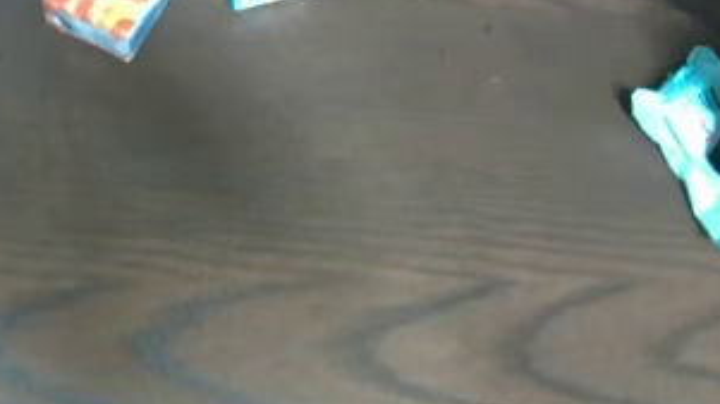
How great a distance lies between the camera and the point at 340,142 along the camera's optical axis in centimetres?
46.1

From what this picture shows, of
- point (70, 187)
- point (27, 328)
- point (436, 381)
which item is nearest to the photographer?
point (27, 328)

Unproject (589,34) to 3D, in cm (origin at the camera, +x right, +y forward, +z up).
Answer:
(14.5, 54.1, 10.6)

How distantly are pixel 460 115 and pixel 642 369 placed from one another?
18.5cm

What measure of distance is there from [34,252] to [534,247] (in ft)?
0.941

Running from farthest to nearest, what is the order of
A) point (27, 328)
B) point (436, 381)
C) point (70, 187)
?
point (436, 381)
point (70, 187)
point (27, 328)

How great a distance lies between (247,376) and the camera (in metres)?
0.402

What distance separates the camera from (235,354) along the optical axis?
1.324 ft

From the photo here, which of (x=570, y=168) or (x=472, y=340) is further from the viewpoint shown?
(x=570, y=168)

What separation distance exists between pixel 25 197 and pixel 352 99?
19.6cm

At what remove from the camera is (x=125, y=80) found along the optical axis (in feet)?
1.415

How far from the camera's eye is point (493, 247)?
1.546 feet

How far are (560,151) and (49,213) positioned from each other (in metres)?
0.308

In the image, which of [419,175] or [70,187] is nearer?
[70,187]

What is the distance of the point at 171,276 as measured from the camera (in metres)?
0.405

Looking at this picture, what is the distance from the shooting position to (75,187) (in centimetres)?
40.3

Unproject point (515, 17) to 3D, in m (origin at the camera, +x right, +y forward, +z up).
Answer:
(0.096, 0.527, 0.115)

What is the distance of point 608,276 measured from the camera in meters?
0.490

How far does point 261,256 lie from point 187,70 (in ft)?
0.380

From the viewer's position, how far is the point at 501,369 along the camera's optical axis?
0.449m

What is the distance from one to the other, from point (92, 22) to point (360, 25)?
16.3cm

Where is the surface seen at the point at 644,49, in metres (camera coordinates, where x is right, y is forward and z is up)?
(0.183, 0.551, 0.098)
